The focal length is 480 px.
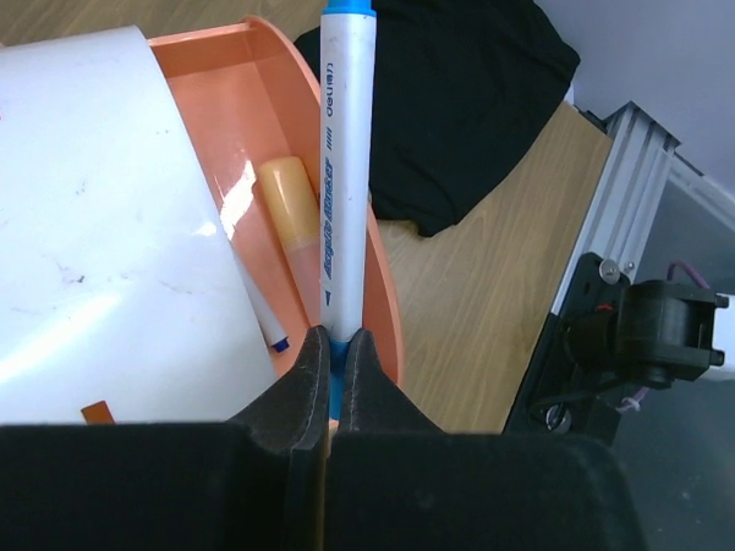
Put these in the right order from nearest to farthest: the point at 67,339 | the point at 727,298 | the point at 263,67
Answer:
the point at 67,339 < the point at 263,67 < the point at 727,298

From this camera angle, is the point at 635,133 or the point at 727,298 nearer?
the point at 727,298

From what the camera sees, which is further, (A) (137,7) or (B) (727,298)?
(A) (137,7)

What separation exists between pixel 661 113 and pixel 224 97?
0.576 metres

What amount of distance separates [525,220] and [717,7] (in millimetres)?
271

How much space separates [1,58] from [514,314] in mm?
451

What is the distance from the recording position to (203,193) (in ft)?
0.523

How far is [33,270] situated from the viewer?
140 millimetres

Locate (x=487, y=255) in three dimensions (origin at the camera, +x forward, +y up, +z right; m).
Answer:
(0.500, 0.020, 0.125)

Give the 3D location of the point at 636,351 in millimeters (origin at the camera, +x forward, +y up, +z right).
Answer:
(395, -63, 224)

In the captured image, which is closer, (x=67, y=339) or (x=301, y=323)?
(x=67, y=339)

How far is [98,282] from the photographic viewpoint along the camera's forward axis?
0.478 feet

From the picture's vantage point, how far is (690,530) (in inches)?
20.86

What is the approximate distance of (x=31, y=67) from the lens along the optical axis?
0.164 metres

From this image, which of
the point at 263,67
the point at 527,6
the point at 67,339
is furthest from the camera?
the point at 527,6

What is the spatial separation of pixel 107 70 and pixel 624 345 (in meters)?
0.414

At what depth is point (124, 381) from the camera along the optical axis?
0.488 feet

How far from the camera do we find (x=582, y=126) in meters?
0.578

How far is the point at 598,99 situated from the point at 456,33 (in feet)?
0.771

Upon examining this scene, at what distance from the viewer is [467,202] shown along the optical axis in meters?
0.477

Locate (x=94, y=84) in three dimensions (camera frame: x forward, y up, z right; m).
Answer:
(0.163, 0.066, -0.094)

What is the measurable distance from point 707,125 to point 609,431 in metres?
0.391

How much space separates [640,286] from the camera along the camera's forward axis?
41.2cm
